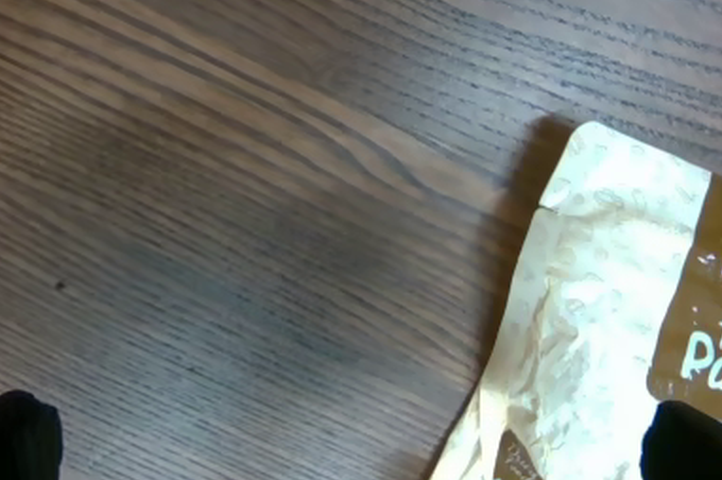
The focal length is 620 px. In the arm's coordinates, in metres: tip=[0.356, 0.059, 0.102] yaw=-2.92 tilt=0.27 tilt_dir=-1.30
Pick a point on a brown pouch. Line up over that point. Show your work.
Brown pouch: at (702, 363)
Where the gripper would land: (347, 250)
Error right in the image: about 0.101 m
Error up in the image: about -0.023 m
Image right, in the arm's axes = (cos(yaw), sin(yaw)) = (cos(-2.92), sin(-2.92)) = (-0.976, -0.220)
Image up, in the arm's axes = (-sin(yaw), cos(yaw)) = (0.220, -0.976)
Move = error right * image right + error up * image up = 0.101 * (-0.976, -0.220) + (-0.023) * (0.220, -0.976) = (-0.104, 0.000) m
Target = tip + move = (0.356, 0.059) + (-0.104, 0.000) = (0.252, 0.059) m
Length of the move = sqrt((-0.104)^2 + 0.000^2) = 0.104 m
Lined up to begin with (within 0.02 m)? 0.104 >= 0.02, so no
